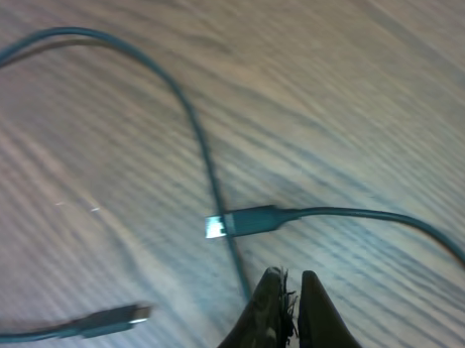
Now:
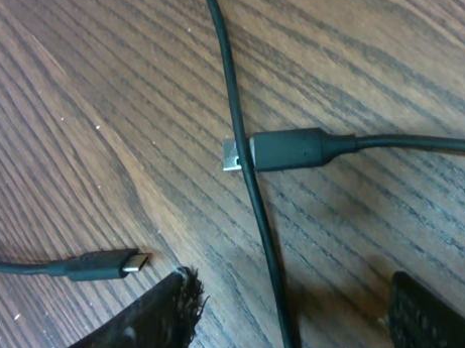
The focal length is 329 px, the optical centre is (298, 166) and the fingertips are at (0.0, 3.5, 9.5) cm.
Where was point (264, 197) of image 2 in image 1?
[238, 255]
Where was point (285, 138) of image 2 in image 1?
[253, 213]
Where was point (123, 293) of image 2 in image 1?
[122, 342]
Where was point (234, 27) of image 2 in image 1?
[208, 134]
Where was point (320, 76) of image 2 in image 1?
[270, 168]
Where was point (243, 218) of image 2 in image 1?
[223, 271]
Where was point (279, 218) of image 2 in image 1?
[249, 269]
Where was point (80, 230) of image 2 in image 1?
[79, 296]
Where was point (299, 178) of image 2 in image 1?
[260, 238]
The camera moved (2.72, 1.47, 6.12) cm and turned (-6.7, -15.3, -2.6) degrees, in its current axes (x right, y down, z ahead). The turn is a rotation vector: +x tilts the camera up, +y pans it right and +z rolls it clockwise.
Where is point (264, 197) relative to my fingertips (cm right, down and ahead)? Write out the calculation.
In image 1: (238, 255)
Lens distortion: small
Without the rotation = (238, 255) rotated by (6.7, 15.3, 2.6) degrees = (324, 213)
Parallax in x = 324 - 264 = 60 px
Pixels from centre = 324 - 298 = 26 px
Depth = (focal length × move right - pixels from centre × move ahead) / parallax = (329 × 2.72 - 26 × 6.12) / 60 = (894.88 - 159.12) / 60 = 735.76 / 60 = 12.3 cm
Right of the camera = (x - centre x) × depth / focal length = (264 - 298) × 12.3 / 329 = -1.3 cm
Down from the camera = (y - centre y) × depth / focal length = (197 - 166) × 12.3 / 329 = 1.2 cm
From the fingertips = (right, down, depth) - fingertips = (-1.3, 1.2, 12.3) - (0.0, 3.5, 9.5) = (-1.3, -2.3, 2.8) cm
Would closing now pinch that exact spot? no
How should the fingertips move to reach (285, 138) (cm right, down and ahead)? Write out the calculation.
In image 1: (253, 213)
Lens distortion: small
Without the rotation = (253, 213) rotated by (6.7, 15.3, 2.6) degrees = (340, 174)
Parallax in x = 340 - 285 = 55 px
Pixels from centre = 340 - 298 = 42 px
Depth = (focal length × move right - pixels from centre × move ahead) / parallax = (329 × 2.72 - 42 × 6.12) / 55 = (894.88 - 257.04) / 55 = 637.84 / 55 = 11.6 cm
Right of the camera = (x - centre x) × depth / focal length = (285 - 298) × 11.6 / 329 = -0.5 cm
Down from the camera = (y - centre y) × depth / focal length = (138 - 166) × 11.6 / 329 = -1.0 cm
From the fingertips = (right, down, depth) - fingertips = (-0.5, -1.0, 11.6) - (0.0, 3.5, 9.5) = (-0.5, -4.5, 2.1) cm
Would closing now pinch that exact spot? no
